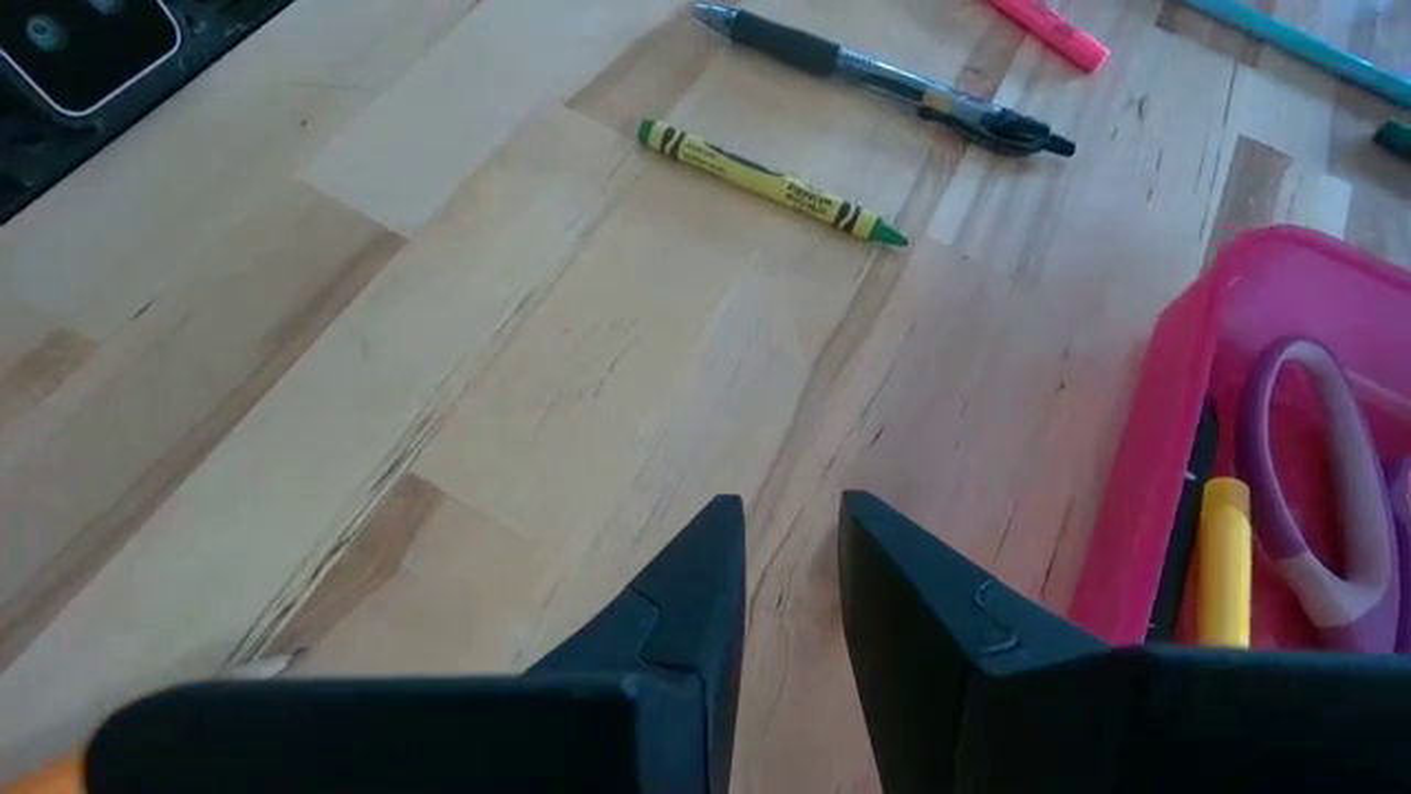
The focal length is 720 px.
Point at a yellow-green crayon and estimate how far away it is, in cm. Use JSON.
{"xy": [673, 142], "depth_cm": 22.7}
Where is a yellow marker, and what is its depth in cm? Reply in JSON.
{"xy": [1222, 543], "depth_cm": 18.3}
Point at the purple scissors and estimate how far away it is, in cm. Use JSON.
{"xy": [1359, 603], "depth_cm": 18.0}
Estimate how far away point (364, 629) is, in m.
0.164
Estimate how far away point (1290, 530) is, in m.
0.187
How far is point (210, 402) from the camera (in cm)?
18.2
